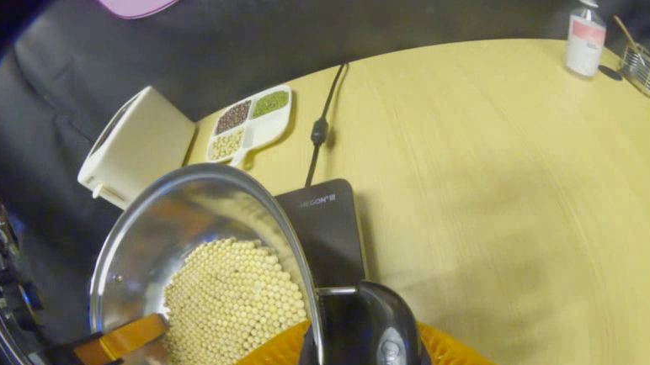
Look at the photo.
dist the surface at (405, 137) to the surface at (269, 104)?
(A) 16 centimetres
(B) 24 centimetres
B

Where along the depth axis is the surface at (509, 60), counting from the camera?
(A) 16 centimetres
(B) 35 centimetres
B

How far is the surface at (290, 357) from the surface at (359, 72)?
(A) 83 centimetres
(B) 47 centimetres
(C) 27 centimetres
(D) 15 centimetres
B

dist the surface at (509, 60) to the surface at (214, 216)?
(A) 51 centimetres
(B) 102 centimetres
A

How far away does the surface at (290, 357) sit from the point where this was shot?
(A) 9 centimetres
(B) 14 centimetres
A

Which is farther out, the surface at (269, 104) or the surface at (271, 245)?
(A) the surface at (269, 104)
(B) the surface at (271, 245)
A

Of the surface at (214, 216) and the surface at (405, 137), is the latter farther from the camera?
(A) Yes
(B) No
A

